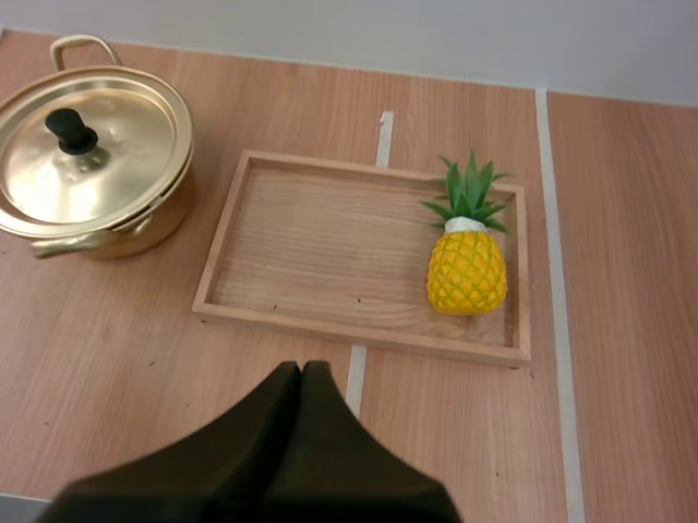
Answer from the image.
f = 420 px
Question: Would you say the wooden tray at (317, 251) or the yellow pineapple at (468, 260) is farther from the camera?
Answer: wooden tray

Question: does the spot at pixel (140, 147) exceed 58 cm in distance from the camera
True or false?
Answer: False

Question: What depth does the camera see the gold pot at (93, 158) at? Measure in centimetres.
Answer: 31.9

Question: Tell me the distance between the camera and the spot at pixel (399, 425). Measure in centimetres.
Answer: 31.7

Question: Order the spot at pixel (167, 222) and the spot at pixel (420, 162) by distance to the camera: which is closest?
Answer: spot at pixel (167, 222)

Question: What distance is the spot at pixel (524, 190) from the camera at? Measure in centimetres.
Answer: 40.6

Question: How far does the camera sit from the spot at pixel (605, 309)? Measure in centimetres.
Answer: 35.8

